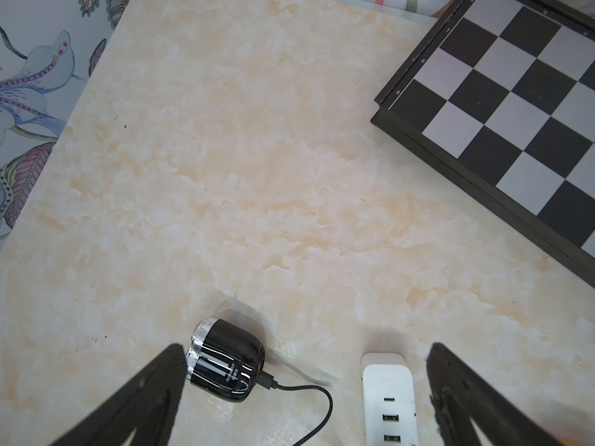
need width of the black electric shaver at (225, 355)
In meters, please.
About 0.065m.
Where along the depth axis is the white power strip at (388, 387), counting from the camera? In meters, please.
I'd say 0.203m.
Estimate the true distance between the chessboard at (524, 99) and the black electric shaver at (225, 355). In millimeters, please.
~328mm
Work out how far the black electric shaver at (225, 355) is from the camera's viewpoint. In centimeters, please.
Roughly 22.2cm.
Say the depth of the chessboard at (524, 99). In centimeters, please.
It's roughly 20.8cm from the lens.
